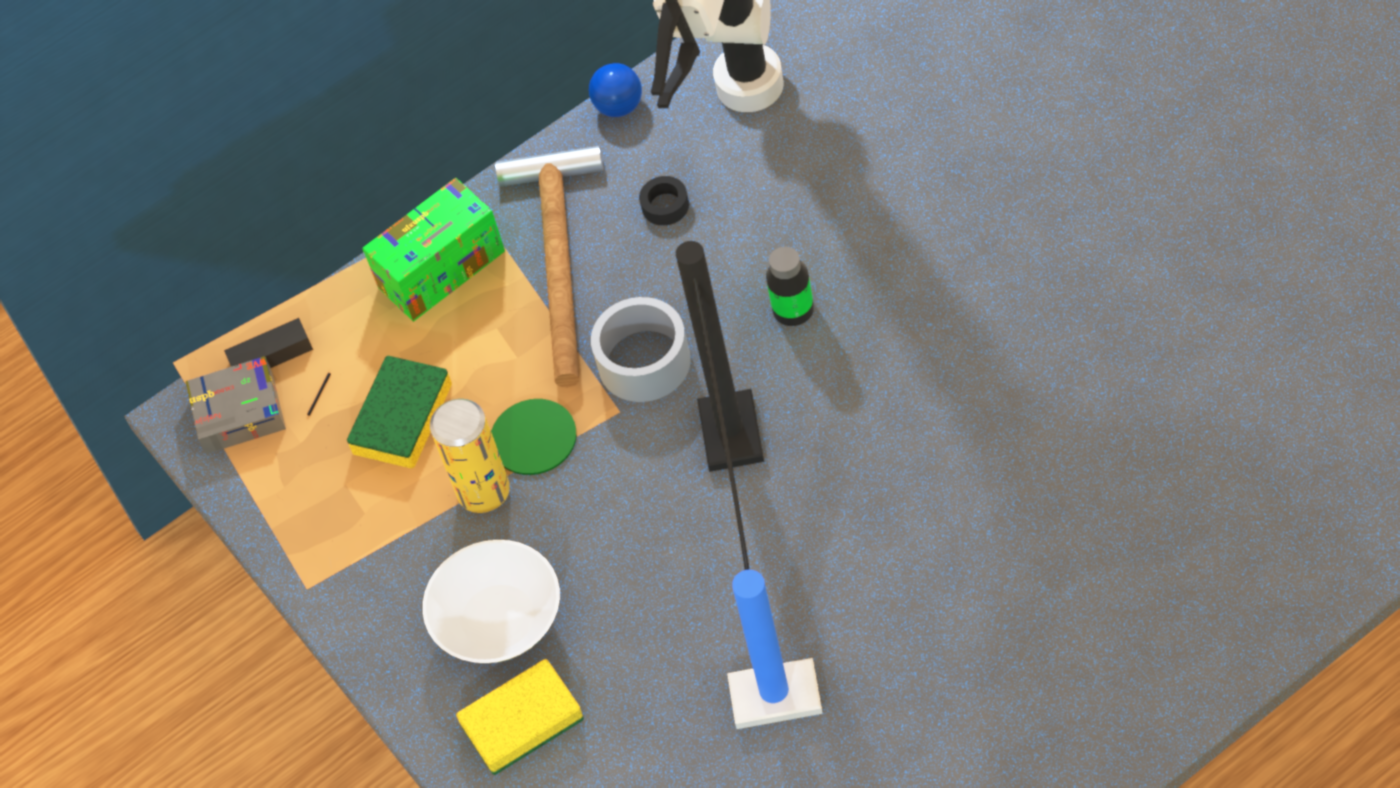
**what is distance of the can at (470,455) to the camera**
Roughly 8.8 feet from the viewpoint.

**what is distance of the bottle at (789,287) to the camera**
Roughly 9.2 feet from the viewpoint.

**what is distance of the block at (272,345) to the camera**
Roughly 9.5 feet from the viewpoint.

